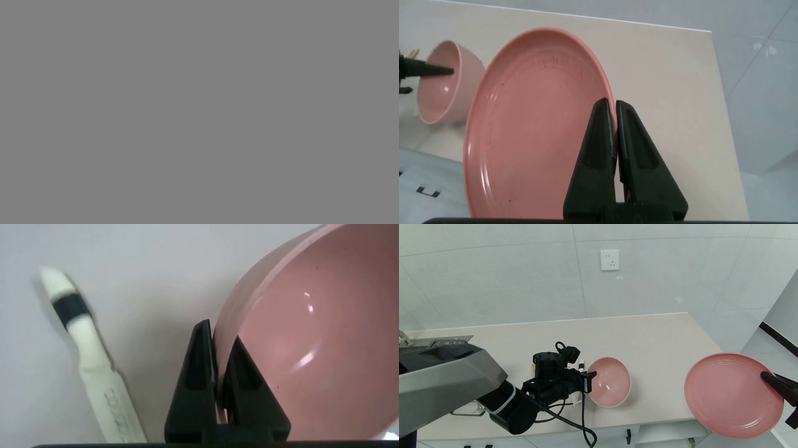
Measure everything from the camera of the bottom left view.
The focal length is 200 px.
**Question:** Does the bowl at (312, 342) fall at a range of less than 10cm from the camera?
**Answer:** no

**Question:** How far is the bowl at (312, 342) to the white knife at (93, 367)? Use cm.
**Answer:** 16.8

**Question:** Which is nearest the camera out of the spot at pixel (106, 238) and the white knife at (93, 367)?
**Answer:** white knife at (93, 367)

**Question:** Camera distance of the spot at pixel (214, 378)? Use cm.
**Answer:** 8.3

**Question:** What's the distance to the spot at pixel (199, 258) from the camera position? Use cm.
**Answer:** 24.9

**Question:** How much extra depth does the spot at pixel (93, 311) have over the spot at pixel (203, 350)? Use cm.
**Answer:** 9.6

**Question:** what depth is the spot at pixel (234, 385) at
Use cm.
**Answer:** 7.6

**Question:** I need the actual distance from the spot at pixel (93, 311) to the spot at pixel (60, 238), not the on-screen one. Use cm.
**Answer:** 8.7

